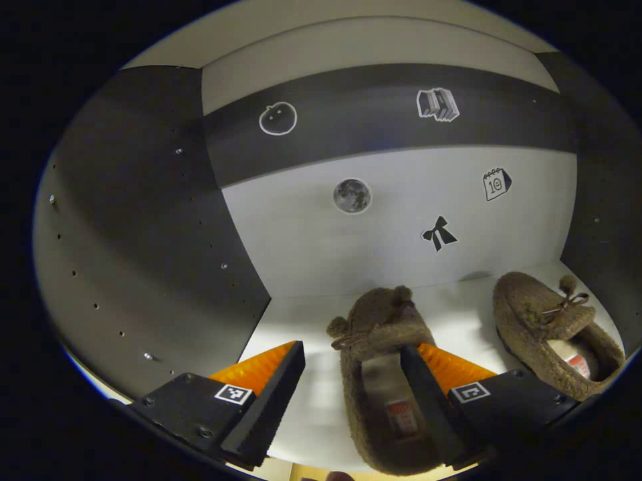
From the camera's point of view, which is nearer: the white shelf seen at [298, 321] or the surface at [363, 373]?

the surface at [363, 373]

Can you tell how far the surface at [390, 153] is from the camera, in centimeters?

19.1 centimeters

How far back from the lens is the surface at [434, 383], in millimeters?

69 millimeters

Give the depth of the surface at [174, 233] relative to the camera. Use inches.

7.0 inches

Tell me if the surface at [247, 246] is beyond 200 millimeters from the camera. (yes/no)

yes

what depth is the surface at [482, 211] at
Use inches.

7.6 inches

